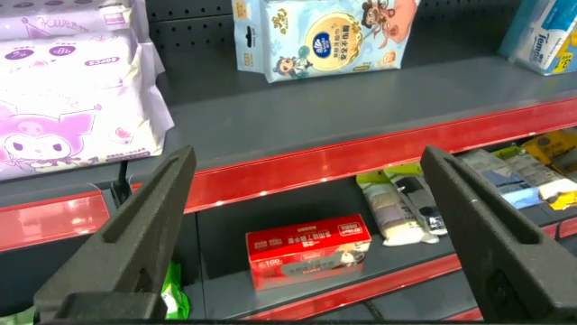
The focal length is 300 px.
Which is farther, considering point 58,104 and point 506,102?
point 506,102

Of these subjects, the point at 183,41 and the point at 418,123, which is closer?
the point at 418,123

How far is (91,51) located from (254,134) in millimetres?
166

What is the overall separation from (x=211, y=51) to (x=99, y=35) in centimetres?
24.0

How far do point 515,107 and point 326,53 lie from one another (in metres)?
0.247

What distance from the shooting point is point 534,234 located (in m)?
0.081

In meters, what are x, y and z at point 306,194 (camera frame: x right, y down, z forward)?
(0.056, 0.078, 0.818)

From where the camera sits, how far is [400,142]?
33.5 centimetres

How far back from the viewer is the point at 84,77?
0.241 metres

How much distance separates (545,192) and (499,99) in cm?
57.2

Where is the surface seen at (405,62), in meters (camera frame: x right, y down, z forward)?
(0.188, -0.163, 0.461)

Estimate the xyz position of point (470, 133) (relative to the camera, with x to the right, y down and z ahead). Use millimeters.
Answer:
(226, -40, 358)

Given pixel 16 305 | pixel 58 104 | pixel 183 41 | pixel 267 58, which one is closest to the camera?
pixel 58 104

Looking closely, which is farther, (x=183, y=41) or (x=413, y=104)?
(x=183, y=41)

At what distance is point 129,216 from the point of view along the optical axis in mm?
90

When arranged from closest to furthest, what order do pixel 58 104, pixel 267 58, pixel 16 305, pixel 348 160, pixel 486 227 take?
pixel 486 227 → pixel 58 104 → pixel 348 160 → pixel 267 58 → pixel 16 305

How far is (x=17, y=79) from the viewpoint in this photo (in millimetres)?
234

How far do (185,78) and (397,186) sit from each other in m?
0.554

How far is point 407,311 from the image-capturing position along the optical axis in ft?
3.152

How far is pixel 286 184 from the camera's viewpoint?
0.319 metres

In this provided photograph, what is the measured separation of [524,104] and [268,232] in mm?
450

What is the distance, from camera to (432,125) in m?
0.341

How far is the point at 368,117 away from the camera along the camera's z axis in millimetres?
347
